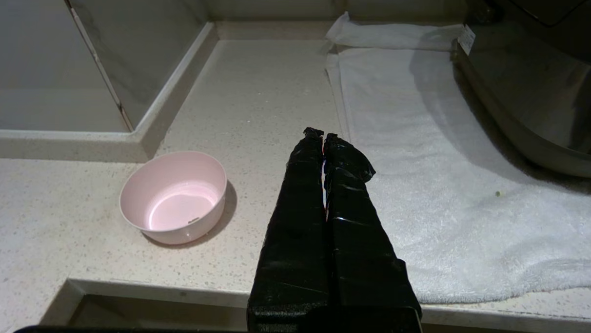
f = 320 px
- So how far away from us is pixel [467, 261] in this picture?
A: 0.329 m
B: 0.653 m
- A: 0.329 m
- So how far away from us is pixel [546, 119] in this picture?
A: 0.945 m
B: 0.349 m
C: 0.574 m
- B: 0.349 m
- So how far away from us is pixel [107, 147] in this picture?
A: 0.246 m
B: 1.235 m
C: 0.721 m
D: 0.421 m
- D: 0.421 m
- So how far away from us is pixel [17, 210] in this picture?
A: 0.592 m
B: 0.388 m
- B: 0.388 m
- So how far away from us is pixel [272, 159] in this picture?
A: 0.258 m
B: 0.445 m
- B: 0.445 m
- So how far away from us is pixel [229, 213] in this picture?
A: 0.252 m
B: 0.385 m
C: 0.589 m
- B: 0.385 m
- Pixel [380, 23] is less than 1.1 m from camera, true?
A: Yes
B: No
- A: Yes
